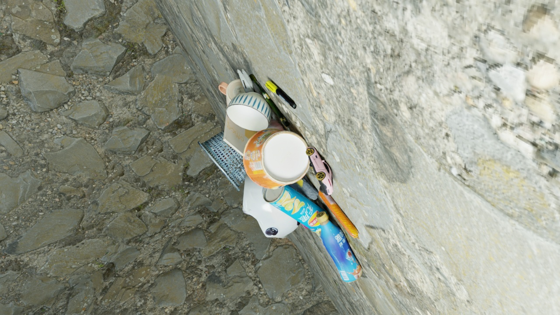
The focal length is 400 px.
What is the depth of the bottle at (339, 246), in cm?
111.0
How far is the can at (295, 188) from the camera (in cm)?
118.9
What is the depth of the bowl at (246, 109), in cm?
103.5
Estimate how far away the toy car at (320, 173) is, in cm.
85.7
